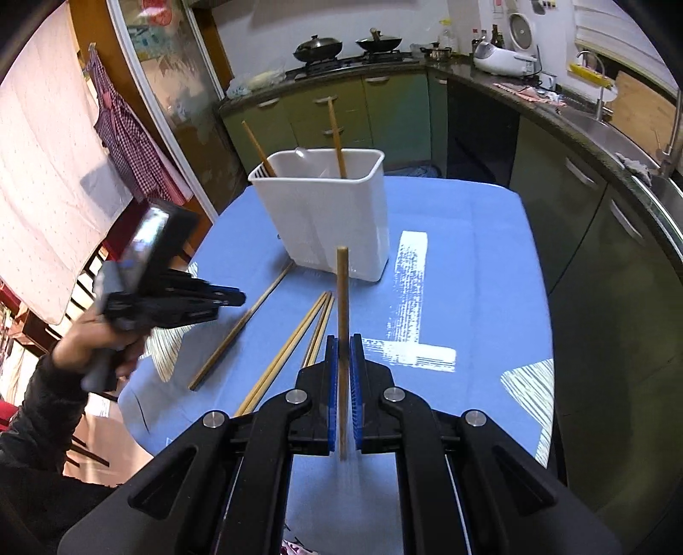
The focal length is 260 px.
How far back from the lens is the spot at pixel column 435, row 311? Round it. It's roughly 0.30 m from the lens.
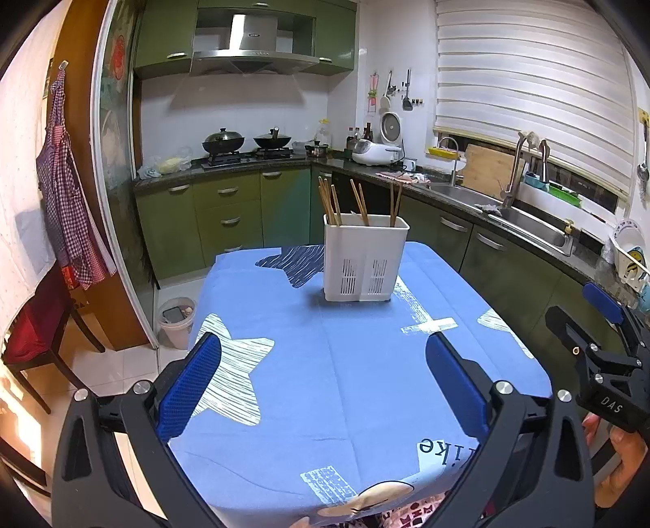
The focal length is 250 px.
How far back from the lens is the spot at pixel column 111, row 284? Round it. It's roughly 0.87 m from the lens.
